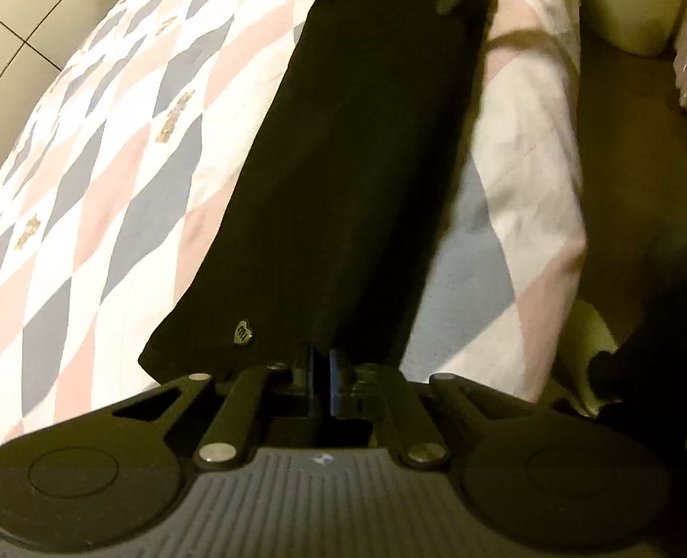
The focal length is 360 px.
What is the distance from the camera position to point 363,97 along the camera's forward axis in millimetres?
232

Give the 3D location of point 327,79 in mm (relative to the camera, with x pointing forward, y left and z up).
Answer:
(251, 11, 159)

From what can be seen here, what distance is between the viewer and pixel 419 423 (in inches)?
2.84

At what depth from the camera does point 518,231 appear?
182 mm

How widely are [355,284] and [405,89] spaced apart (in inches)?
5.65

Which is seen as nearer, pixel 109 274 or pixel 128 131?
pixel 109 274

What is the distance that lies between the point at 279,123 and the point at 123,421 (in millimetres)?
251

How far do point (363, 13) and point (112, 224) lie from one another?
35.1 cm

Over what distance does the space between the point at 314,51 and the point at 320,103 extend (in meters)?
0.070

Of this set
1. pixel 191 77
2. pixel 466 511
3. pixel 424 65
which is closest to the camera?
pixel 466 511

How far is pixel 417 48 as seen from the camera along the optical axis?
0.746 feet

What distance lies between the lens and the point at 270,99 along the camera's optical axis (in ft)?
0.940

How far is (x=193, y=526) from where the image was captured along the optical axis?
0.041m

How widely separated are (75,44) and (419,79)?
7.660 feet

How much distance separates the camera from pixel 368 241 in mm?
195

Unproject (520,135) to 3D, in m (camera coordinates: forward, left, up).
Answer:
(0.198, -0.118, 0.092)

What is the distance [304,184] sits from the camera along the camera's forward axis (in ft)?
0.751

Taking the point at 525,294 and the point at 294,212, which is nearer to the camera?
the point at 525,294

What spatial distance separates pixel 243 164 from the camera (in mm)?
266

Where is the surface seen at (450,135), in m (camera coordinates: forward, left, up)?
(0.211, -0.071, 0.092)

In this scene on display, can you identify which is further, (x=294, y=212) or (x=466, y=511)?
(x=294, y=212)

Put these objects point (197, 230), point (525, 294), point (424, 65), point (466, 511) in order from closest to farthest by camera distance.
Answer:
point (466, 511) → point (525, 294) → point (424, 65) → point (197, 230)

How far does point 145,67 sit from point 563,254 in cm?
64.0
